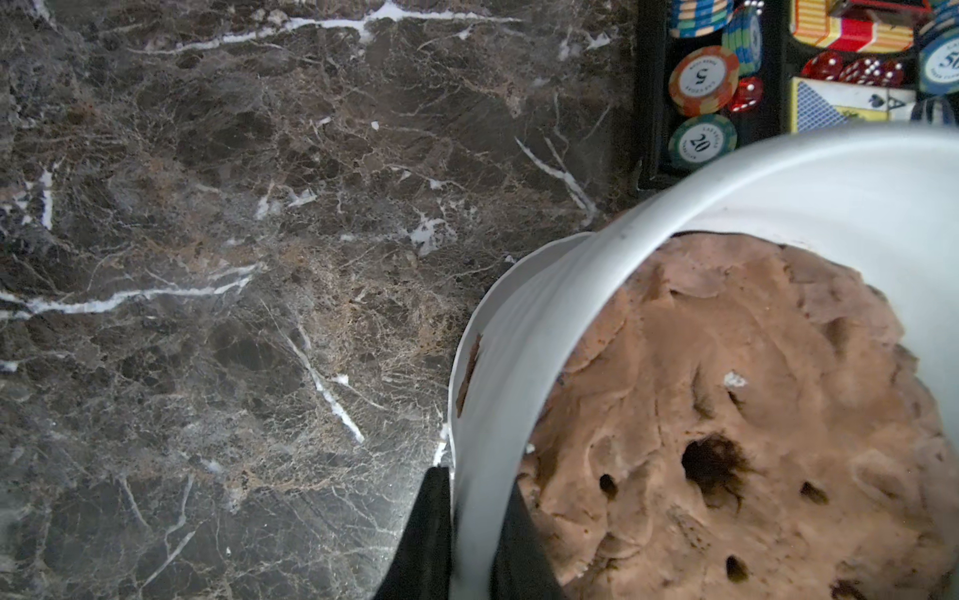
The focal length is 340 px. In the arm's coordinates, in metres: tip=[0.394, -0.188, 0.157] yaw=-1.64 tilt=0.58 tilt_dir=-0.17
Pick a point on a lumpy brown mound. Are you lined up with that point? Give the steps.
Lumpy brown mound: at (740, 463)
Spot straight below the gripper: (472, 480)
Offset right in the image ~ 0.092 m
Offset up in the image ~ -0.003 m
Image right, in the arm's axes = (cos(yaw), sin(yaw)) = (cos(-1.64), sin(-1.64)) = (-0.069, -0.998)
Image up, in the arm's axes = (-sin(yaw), cos(yaw)) = (0.998, -0.069)
Move = offset right * image right + offset up * image up = 0.092 * (-0.069, -0.998) + (-0.003) * (0.998, -0.069) = (-0.009, -0.092) m
Target = tip + move = (0.394, -0.188) + (-0.009, -0.092) = (0.385, -0.280) m
Distance to move = sqrt((-0.009)**2 + (-0.092)**2) = 0.092 m
Lined up (within 0.02 m)? 0.092 >= 0.02, so no
